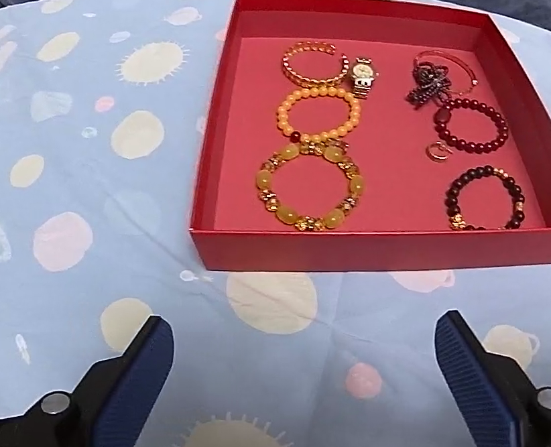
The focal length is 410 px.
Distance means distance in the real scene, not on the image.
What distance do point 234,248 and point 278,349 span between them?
0.06 metres

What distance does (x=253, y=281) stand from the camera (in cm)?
24.2

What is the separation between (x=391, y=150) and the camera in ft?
0.96

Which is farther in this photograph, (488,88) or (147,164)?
(488,88)

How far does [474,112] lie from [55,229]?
34.3cm

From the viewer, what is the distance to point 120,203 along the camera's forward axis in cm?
27.3

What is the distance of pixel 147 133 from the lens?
1.007 ft

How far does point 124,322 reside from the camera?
9.05 inches

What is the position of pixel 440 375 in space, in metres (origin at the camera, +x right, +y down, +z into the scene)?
(0.092, 0.087, 0.209)

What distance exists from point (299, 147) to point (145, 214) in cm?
11.7

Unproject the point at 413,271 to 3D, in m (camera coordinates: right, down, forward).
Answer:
(0.085, 0.030, 0.242)

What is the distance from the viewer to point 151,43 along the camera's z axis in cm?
37.0

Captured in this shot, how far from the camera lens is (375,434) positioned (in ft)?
0.64

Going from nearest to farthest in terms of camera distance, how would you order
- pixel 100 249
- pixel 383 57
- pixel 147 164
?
pixel 100 249, pixel 147 164, pixel 383 57

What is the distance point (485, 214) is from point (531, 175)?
61 mm

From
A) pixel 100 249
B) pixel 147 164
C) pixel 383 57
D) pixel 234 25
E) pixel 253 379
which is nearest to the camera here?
pixel 253 379

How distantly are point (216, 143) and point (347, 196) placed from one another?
94 millimetres

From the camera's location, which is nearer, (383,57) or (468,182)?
(468,182)

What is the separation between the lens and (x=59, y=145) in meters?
0.30

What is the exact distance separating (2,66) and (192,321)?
382mm

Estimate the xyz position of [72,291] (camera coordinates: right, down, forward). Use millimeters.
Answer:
(-131, 45, 240)

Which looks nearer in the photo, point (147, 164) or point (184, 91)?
point (147, 164)

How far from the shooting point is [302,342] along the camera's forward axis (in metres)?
0.22
